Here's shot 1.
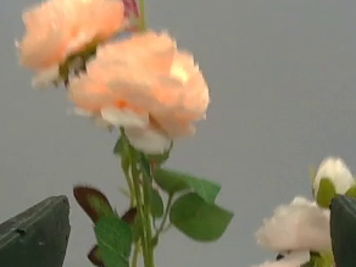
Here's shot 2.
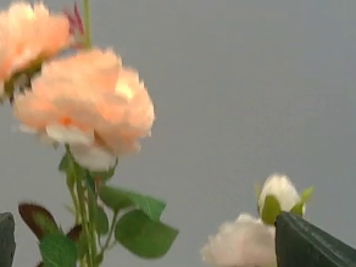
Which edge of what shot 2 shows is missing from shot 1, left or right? Right.
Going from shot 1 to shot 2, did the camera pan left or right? Right.
